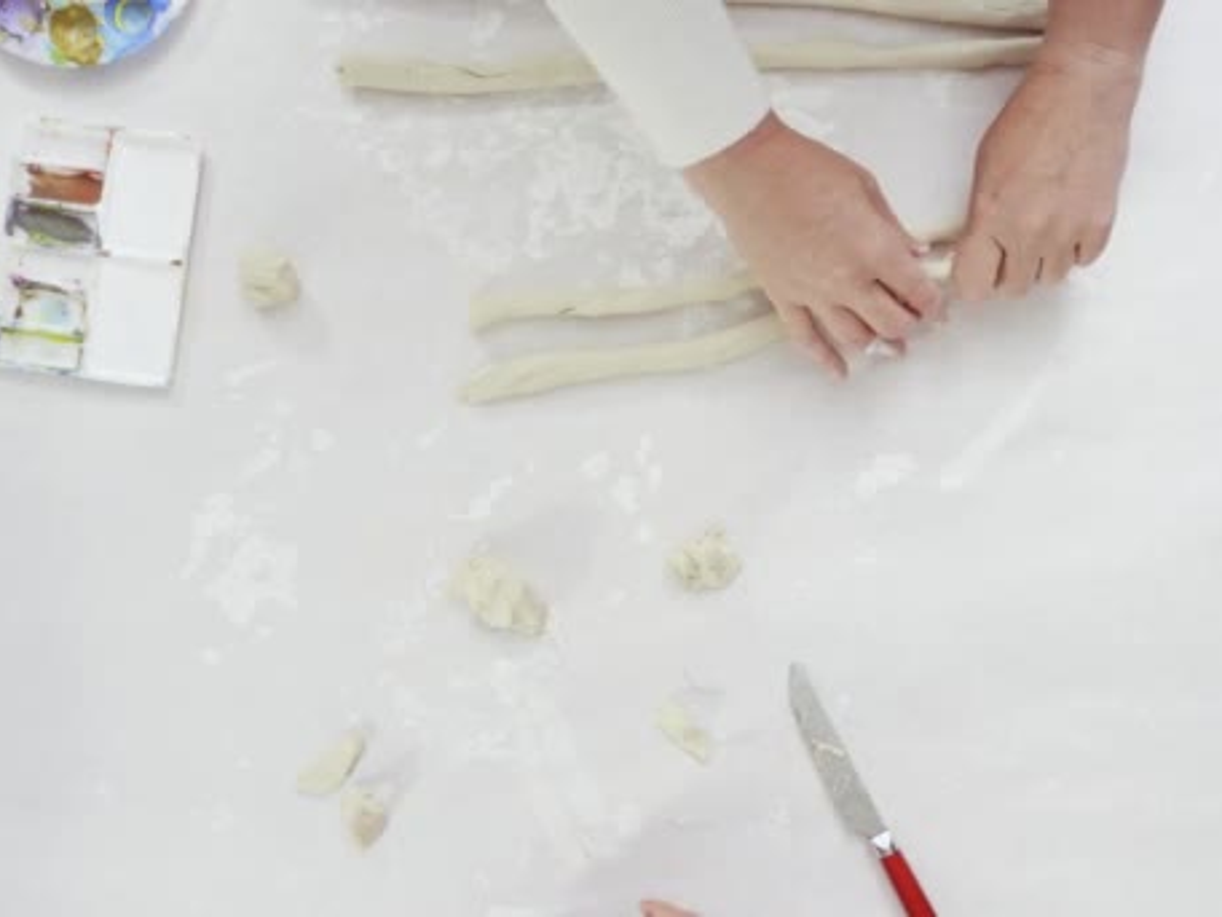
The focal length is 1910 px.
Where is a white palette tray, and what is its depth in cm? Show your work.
Pixel: (97, 253)
Endpoints: (81, 376), (113, 130)
Size in pixels = √((113 − 81)² + (376 − 130)²) = 248 px
Actual size ≈ 13.9 cm
Depth = focal length × actual size / size in pixels = 1910 × 13.9 / 248 = 107.1 cm
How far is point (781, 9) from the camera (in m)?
1.084
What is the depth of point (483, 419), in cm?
106.7
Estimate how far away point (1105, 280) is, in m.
1.076
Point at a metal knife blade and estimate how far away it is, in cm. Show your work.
Pixel: (832, 757)
Endpoints: (789, 668), (872, 837)
Size in pixels = √((872 − 789)² + (837 − 668)²) = 188 px
Actual size ≈ 10.2 cm
Depth = focal length × actual size / size in pixels = 1910 × 10.2 / 188 = 103.6 cm
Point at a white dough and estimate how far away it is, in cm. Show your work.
Pixel: (762, 57)
Endpoints: (338, 73), (1035, 52)
Size in pixels = √((1035 − 338)² + (73 − 52)²) = 697 px
Actual size ≈ 38.8 cm
Depth = focal length × actual size / size in pixels = 1910 × 38.8 / 697 = 106.3 cm
